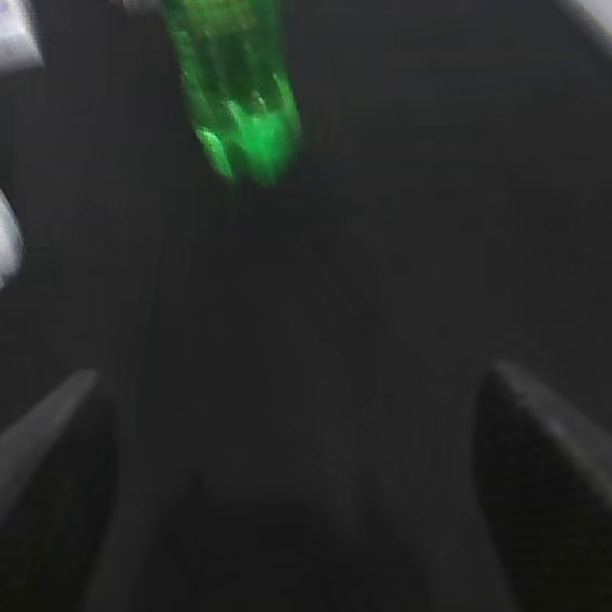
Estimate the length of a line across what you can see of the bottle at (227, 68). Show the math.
True size ≈ 5.3 cm
Endpoints: (182, 75), (285, 60)
Size in pixels = √((285 - 182)² + (75 - 60)²) = 104 px
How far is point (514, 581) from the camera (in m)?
0.105
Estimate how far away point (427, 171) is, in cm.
38.3
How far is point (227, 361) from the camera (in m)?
0.327
